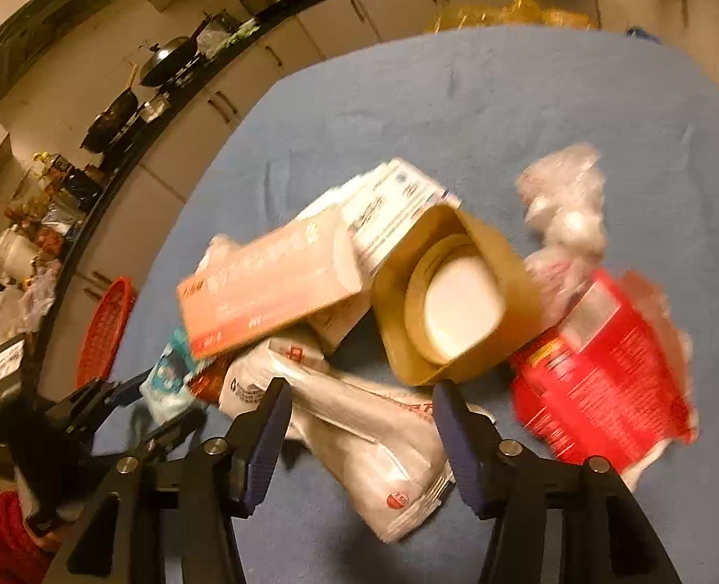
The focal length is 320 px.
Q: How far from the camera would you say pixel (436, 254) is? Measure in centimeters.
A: 14.3
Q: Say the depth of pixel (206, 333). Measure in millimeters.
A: 152
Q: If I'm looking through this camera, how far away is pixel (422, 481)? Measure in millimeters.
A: 109
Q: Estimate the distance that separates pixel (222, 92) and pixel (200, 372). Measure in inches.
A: 48.3
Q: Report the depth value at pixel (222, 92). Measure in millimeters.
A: 963
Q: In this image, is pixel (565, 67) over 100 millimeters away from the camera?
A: yes
